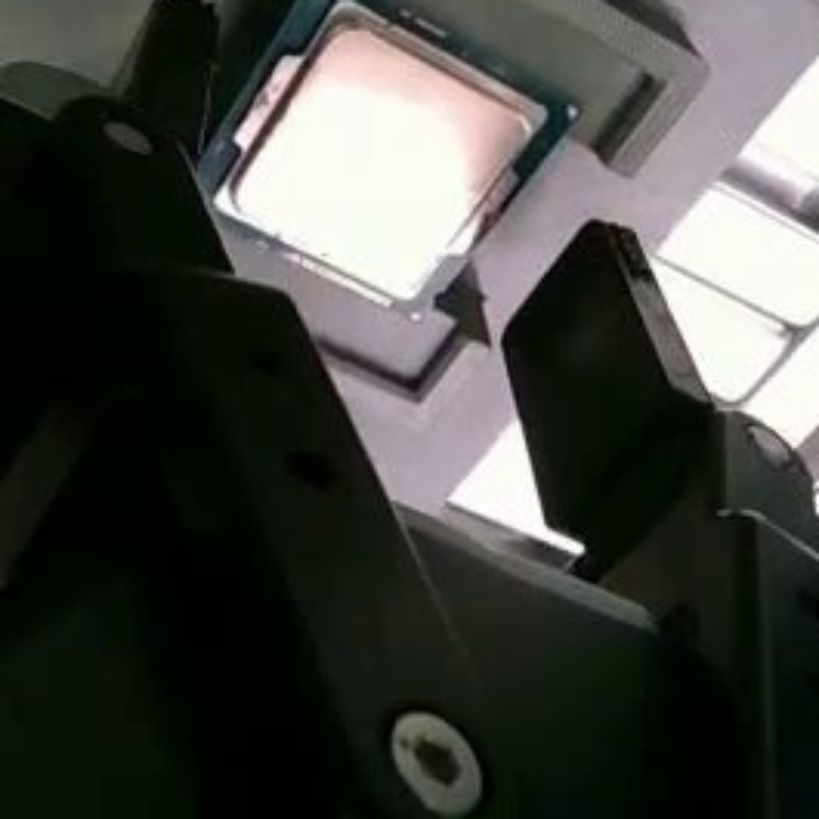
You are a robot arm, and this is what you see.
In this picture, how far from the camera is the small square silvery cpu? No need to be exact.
15 cm, roughly.
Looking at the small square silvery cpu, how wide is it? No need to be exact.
4 cm
